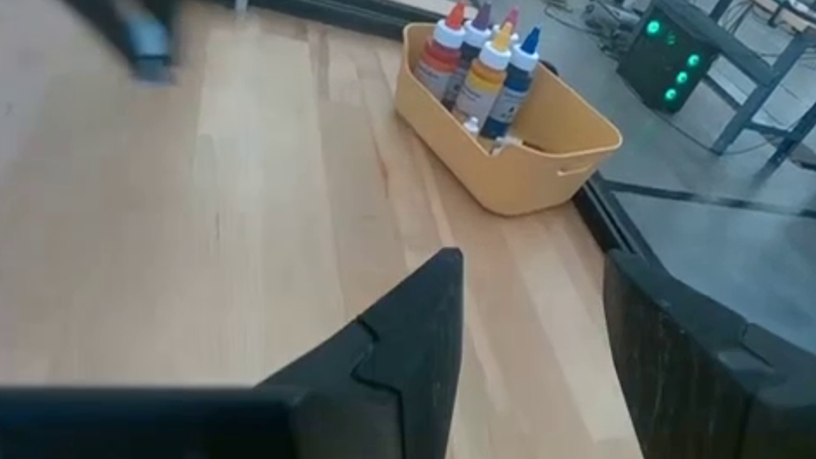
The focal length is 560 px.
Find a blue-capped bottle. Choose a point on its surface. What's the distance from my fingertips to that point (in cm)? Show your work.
Where the fingertips would meet: pixel (539, 282), depth ≈ 10.9 cm
Blue-capped bottle: pixel (527, 59), depth ≈ 52.9 cm
Forward = object depth - fingertip depth = 52.9 - 10.9 = 42.0 cm
Right of the fingertips ≈ 2.9 cm
Down from the fingertips ≈ -13.9 cm
Total distance = sqrt(forward^2 + right^2 + down^2) = sqrt(42.0^2 + 2.9^2 + (-13.9)^2) = 44.3 cm
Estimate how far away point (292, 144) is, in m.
0.447
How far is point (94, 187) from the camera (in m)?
0.337
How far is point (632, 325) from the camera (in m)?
0.095
